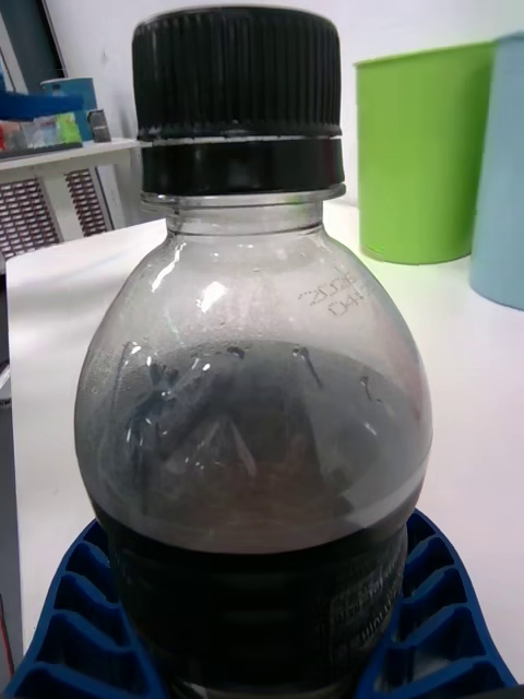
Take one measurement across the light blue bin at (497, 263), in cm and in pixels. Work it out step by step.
True span ≈ 22.0 cm
Opposite edges: (497, 42), (497, 301)
Apparent span = 301 - 42 = 259 px
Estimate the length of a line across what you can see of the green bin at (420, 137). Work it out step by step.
True span ≈ 21.6 cm
Opposite edges: (424, 52), (428, 262)
Apparent span = √((428 - 424)² + (262 - 52)²) = 210 px
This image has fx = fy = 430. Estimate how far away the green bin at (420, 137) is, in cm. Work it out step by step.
Depth = focal length · true span / apparent span = 430 · 21.6 / 210 = 44.2 cm
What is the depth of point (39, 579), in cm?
22.3
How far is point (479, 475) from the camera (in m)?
0.247
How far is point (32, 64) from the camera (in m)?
2.395
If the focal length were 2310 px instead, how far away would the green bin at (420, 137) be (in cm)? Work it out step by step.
Depth = focal length · true span / apparent span = 2310 · 21.6 / 210 = 237.6 cm
